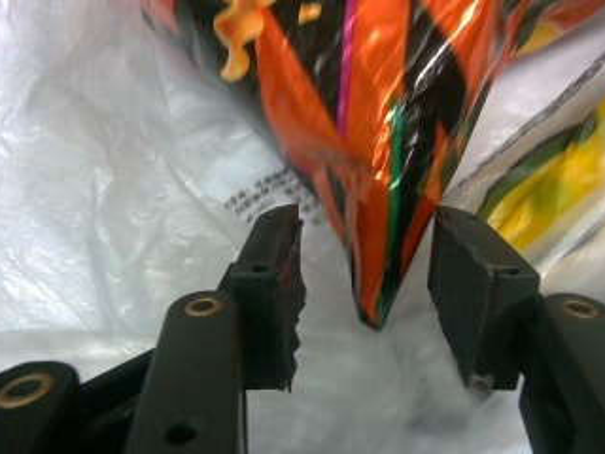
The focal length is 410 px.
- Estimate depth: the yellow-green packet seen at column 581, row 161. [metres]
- Close to 0.120m.
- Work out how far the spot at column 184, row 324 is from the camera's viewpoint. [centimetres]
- The depth is 6.8cm.
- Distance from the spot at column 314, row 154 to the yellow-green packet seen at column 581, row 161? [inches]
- I get 3.3in.
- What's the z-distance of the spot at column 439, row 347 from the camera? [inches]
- Somewhere near 4.8in.
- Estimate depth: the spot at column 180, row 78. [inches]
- That's 7.1in.
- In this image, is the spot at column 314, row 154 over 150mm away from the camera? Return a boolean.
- False
